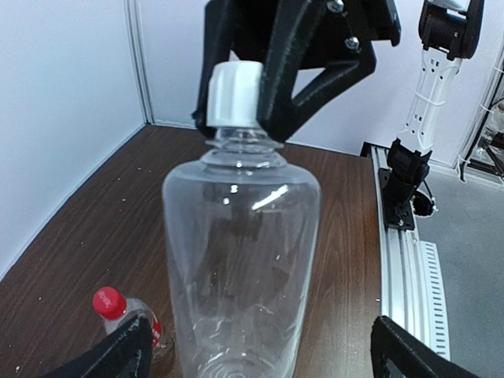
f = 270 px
[request] In the wrist-mounted camera's picture, how far above or below the tool's aim does the bottle seen at (242, 208) appear?
[reply] Move 2 inches up.
[request] Which way is the red cap seen at (109, 303) from the gripper, left or right?
[reply] Should be left.
[request] Is the gripper pointing at the white cap seen at (233, 90) tightly enough, meaning within 2 inches?
[reply] no
[request] What is the projected distance from the fingertips to the red cap seen at (109, 303) along the approach direction?
[reply] 3 inches from the fingertips.
